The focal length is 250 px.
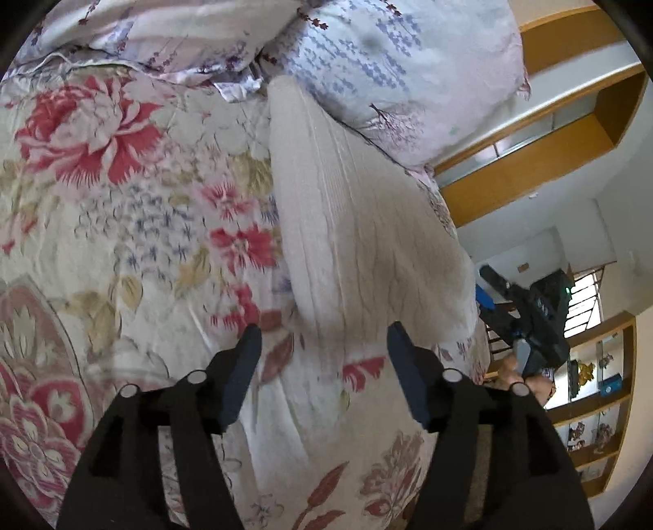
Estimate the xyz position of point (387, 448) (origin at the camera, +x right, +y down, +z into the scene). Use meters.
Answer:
(0.051, 0.147, 0.159)

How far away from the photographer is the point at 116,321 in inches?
3.13

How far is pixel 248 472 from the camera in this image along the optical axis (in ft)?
0.29

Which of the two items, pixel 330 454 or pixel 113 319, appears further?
pixel 330 454

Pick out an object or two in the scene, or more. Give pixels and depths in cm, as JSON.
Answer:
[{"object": "pale pillow", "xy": [408, 73], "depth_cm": 23.4}, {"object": "flowery bedspread", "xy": [123, 228], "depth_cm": 9.3}]

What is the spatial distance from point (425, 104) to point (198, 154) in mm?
317

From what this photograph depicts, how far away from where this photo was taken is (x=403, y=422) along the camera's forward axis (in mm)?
183

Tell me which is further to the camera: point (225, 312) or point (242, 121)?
point (242, 121)

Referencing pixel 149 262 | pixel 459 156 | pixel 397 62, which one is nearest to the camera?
pixel 149 262

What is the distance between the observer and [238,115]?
184 millimetres

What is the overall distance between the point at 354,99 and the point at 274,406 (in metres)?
0.33

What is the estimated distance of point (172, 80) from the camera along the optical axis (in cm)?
14.0

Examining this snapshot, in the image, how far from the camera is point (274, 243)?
6.59 inches

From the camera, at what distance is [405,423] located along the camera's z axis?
0.18 metres

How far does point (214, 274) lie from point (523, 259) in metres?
5.66

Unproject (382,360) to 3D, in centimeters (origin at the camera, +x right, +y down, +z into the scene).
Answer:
(4.8, 7.8, 19.5)

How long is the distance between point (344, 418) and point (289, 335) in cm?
6.8

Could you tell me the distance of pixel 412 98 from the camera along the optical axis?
27.4 centimetres
